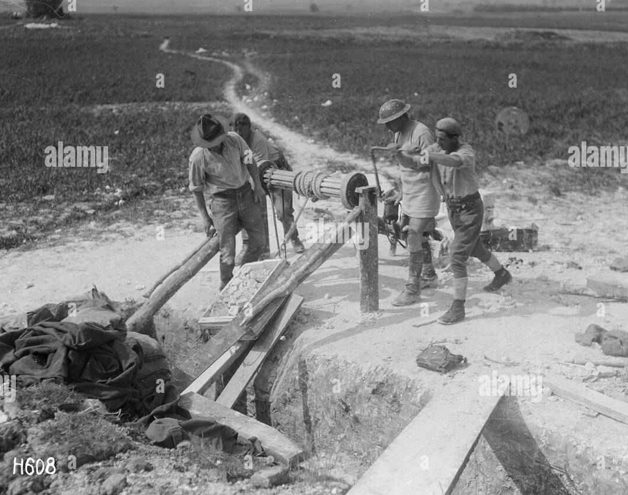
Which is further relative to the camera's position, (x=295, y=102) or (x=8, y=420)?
(x=295, y=102)

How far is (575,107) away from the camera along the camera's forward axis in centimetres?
1944

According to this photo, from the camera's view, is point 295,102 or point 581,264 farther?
point 295,102

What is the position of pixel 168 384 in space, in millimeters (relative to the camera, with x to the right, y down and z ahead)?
(-1182, 1117, 5686)

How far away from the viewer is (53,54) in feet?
86.0

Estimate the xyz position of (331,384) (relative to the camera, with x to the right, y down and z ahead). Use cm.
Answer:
(14, 112, 566)

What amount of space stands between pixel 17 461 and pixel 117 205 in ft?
24.2

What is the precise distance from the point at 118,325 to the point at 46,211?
19.5 feet

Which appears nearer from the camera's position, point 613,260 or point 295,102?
point 613,260

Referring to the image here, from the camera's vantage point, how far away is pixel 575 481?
436cm

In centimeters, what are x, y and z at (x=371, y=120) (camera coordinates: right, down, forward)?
(154, -339, 1858)

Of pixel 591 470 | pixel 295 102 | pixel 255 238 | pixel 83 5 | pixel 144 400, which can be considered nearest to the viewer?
pixel 591 470

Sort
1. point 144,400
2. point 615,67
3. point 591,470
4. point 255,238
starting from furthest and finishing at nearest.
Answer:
point 615,67, point 255,238, point 144,400, point 591,470

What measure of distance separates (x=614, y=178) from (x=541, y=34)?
97.4ft

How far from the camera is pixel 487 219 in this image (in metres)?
8.08

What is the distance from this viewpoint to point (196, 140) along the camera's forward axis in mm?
6411

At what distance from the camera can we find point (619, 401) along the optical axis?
4563mm

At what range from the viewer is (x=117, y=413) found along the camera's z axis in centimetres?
511

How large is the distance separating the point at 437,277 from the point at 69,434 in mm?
3997

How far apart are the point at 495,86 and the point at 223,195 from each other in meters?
20.2

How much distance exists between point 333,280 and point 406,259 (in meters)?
1.07

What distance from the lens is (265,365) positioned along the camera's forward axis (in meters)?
6.23

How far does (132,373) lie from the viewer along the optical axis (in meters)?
5.37
